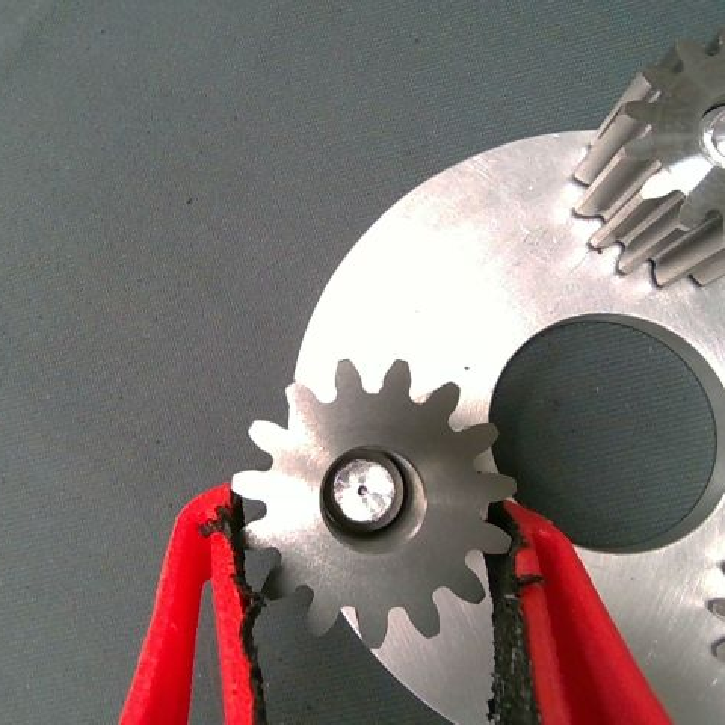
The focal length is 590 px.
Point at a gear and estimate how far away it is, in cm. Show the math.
Pixel: (373, 490)
Endpoints: (336, 391), (422, 633)
Size in the image = √((422 − 336)² + (633 − 391)²) = 257 px
Actual size ≈ 3.5 cm
Distance = focal length × actual size ÷ size in the image = 590 × 3.5 ÷ 257 = 8.0 cm
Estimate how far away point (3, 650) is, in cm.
13.7
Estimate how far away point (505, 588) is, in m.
0.079
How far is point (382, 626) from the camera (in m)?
0.080
